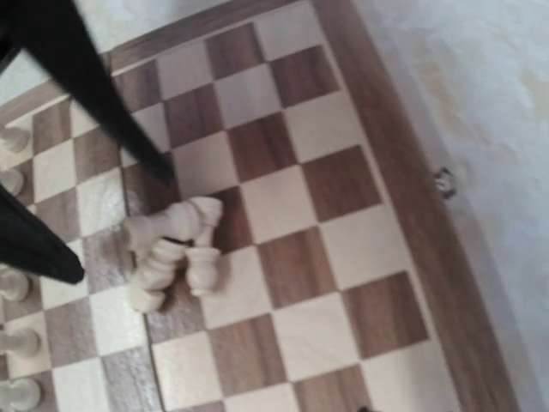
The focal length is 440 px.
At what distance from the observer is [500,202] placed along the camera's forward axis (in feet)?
0.655

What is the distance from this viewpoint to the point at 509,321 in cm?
18.3

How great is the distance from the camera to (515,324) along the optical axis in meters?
0.182

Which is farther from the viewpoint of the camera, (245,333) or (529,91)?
(529,91)

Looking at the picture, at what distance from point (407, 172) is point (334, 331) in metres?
0.076

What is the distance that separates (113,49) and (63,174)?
0.083 meters

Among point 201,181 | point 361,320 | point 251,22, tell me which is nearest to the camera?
point 361,320

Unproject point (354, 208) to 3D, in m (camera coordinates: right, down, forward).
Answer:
(0.037, 0.001, 0.190)

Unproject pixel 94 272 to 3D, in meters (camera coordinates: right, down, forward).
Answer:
(-0.088, 0.033, 0.208)

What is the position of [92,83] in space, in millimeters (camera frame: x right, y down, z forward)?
(-52, -36, 120)

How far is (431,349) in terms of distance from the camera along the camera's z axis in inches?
6.52

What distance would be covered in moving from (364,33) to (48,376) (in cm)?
23.8

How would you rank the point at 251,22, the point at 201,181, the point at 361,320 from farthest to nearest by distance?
the point at 251,22
the point at 201,181
the point at 361,320

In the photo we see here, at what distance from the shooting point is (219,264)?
0.195 metres

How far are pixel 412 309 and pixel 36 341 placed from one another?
0.183m

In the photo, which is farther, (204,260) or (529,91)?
(529,91)

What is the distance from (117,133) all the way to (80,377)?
0.129 m

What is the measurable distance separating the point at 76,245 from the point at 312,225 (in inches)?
4.79

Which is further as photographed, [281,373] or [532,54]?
[532,54]

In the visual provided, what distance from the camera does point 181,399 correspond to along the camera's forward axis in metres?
0.180

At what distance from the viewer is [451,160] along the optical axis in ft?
0.693

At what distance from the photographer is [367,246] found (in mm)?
184

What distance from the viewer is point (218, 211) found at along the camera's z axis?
194 millimetres
